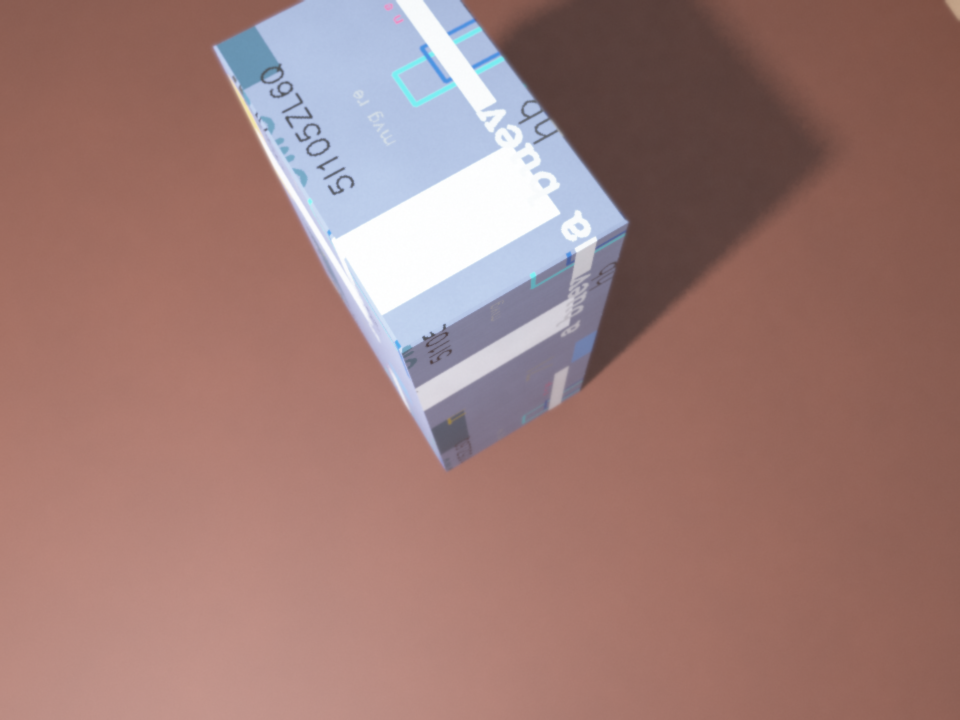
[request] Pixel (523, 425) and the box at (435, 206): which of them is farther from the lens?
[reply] Pixel (523, 425).
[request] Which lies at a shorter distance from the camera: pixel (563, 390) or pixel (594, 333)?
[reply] Pixel (594, 333).
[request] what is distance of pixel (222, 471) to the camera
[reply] 13.6 inches.
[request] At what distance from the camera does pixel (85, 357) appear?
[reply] 14.3 inches.
